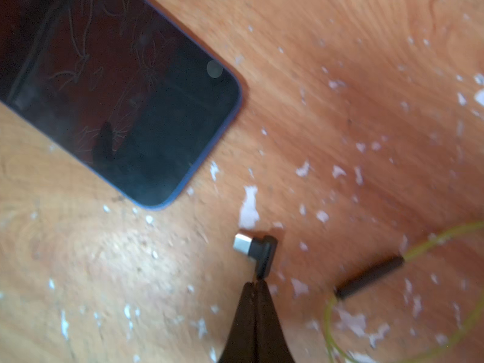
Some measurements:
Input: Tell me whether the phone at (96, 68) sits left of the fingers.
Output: Yes.
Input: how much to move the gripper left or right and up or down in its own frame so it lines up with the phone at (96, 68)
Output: It's 75 millimeters left and 88 millimeters up in the gripper's frame.
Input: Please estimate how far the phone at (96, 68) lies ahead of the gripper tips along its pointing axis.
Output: Close to 42 millimeters.
